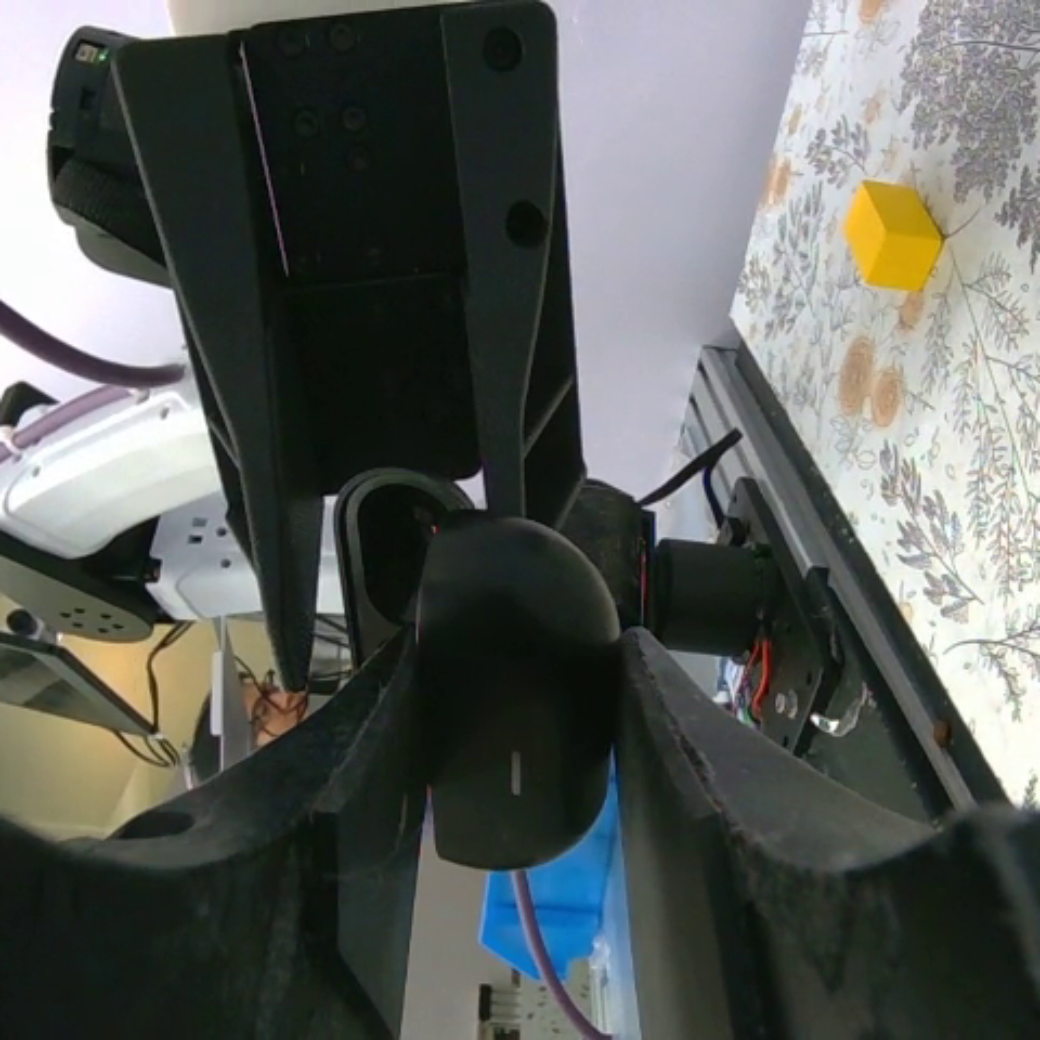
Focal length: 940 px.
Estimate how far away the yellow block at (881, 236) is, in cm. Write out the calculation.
Actual span ≈ 3.9 cm
Endpoints: (848, 236), (941, 236)
Span in the image = 941 − 848 = 93 px
Distance from the camera = focal length × actual span / span in the image = 940 × 3.9 / 93 = 39.4 cm
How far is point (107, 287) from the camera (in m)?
0.74
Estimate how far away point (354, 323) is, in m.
0.20
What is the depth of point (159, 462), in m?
0.40
